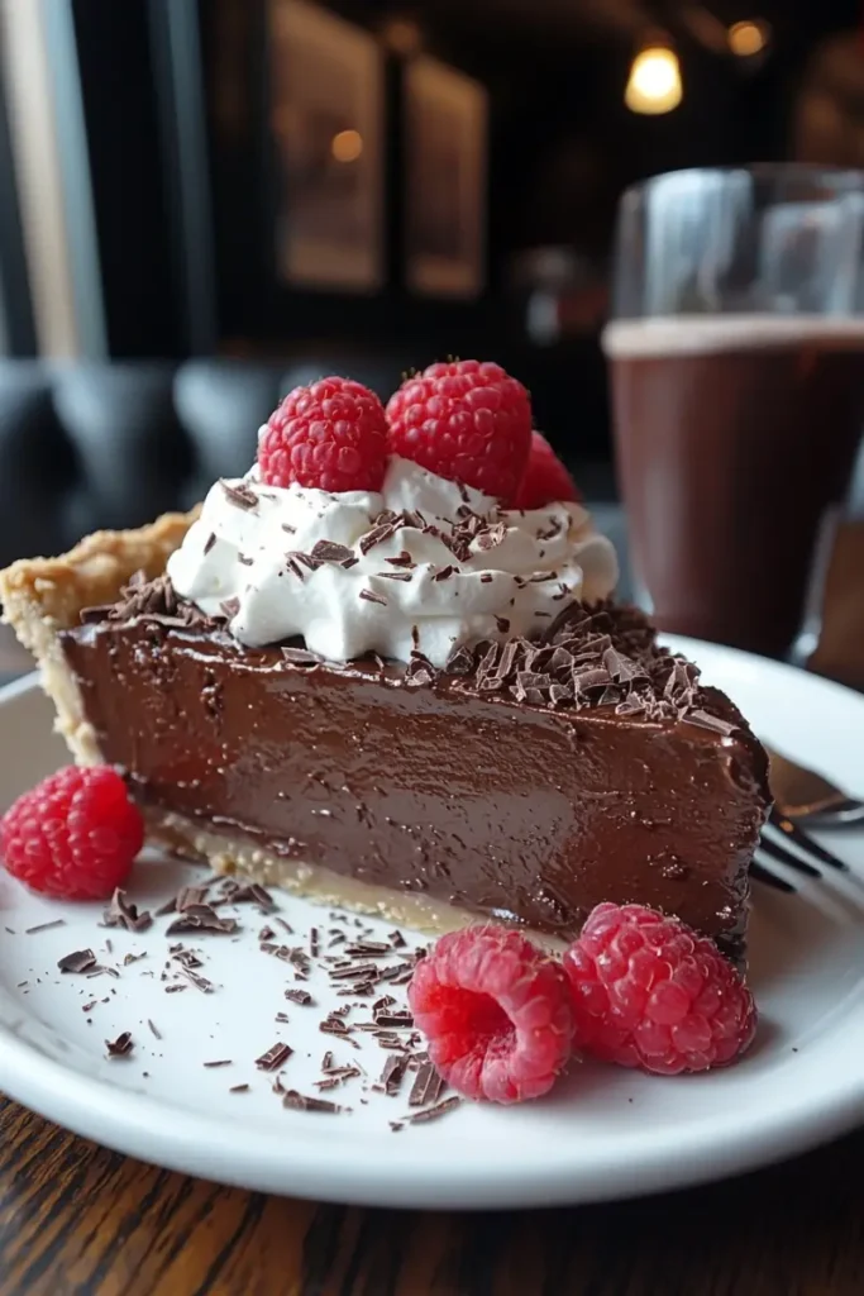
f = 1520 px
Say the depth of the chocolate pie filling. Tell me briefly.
8.9 in.
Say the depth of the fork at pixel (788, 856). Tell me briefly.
9.0 in.
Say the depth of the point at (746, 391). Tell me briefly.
12.2 in.
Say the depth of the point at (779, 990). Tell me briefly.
7.9 in.
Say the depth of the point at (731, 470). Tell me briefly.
12.5 in.
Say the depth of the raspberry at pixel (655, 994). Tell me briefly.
7.3 in.
